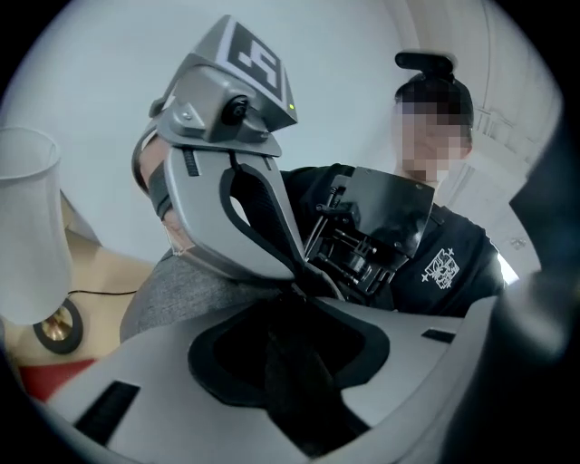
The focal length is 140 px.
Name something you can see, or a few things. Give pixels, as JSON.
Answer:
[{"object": "grey fabric bag", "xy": [172, 291]}]

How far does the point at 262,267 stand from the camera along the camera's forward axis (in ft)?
0.313

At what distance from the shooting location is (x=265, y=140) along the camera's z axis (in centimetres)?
11.8

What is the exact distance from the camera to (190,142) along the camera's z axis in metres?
0.064

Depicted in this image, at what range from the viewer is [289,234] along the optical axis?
11.9 centimetres

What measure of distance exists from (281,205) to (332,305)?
0.293 feet

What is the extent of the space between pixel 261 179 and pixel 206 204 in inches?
2.24

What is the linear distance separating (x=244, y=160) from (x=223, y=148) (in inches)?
0.84

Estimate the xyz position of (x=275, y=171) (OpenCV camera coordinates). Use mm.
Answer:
(-13, -59, 128)

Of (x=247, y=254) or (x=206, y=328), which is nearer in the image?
(x=206, y=328)

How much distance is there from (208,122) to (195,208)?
0.055 m

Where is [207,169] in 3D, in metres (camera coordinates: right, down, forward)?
(-0.052, -0.040, 0.075)

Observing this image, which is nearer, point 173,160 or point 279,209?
point 173,160

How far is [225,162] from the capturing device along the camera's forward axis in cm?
8.8

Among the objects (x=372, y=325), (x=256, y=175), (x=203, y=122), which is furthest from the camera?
(x=256, y=175)

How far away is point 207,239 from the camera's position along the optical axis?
0.069 meters

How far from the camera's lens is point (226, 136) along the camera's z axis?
0.084 metres

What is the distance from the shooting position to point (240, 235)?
0.283 feet
